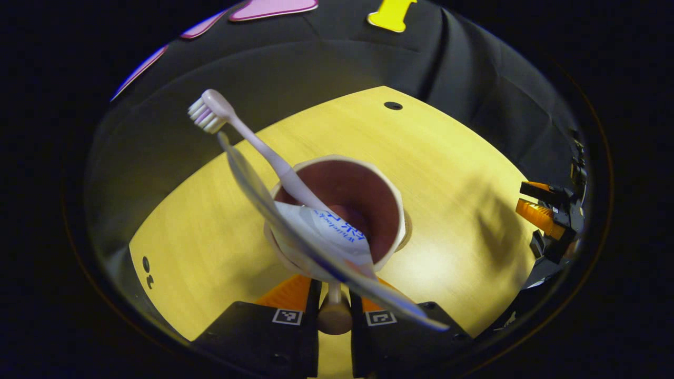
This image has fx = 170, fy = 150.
Tell me whether the point at (x=447, y=163) is closer to the camera than the point at (x=319, y=115). (Y/N)
Y
what is distance of the point at (x=417, y=191) to the camera
It's 10.2 in away.
Compute the depth of the point at (x=461, y=109) in camera coordinates.
Close to 17.5 in.
